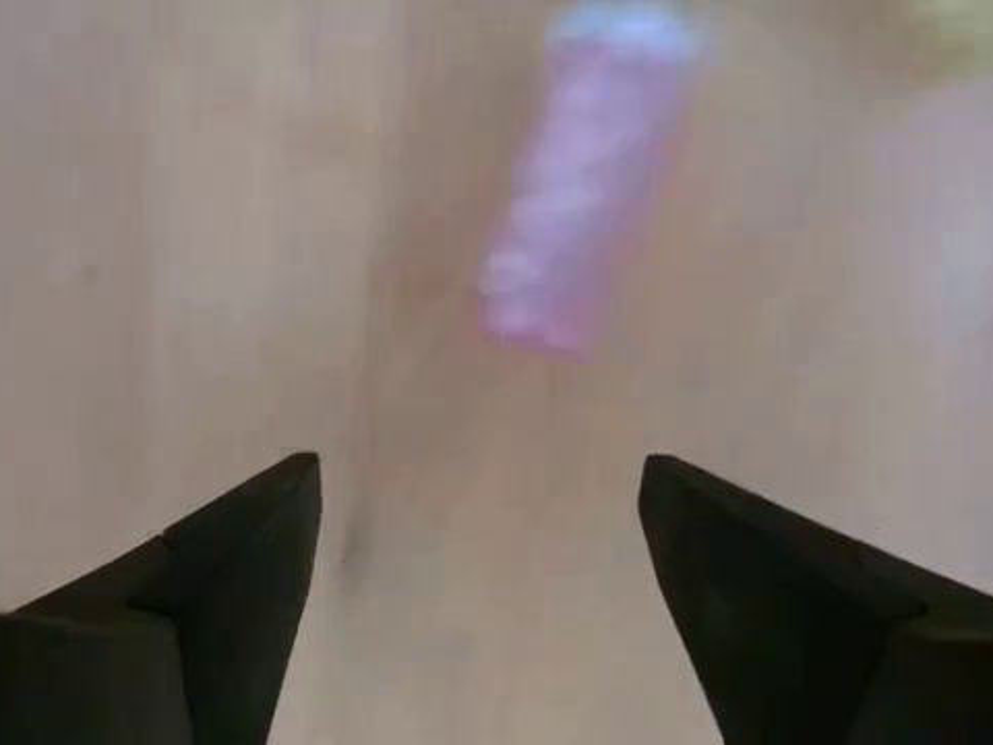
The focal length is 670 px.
how much do we shift the wrist sideways to center the fingers on the pink bottle located at [576, 199]
In inches, please. Positive means left.
-1.0
For alignment with the pink bottle located at [576, 199], how much vertical motion in the tool frame does the gripper need, in inches? Positive means down.
-1.7
How far is the pink bottle located at [576, 199] in front of your fingers, counting only the direction they point, in inches?
2.2
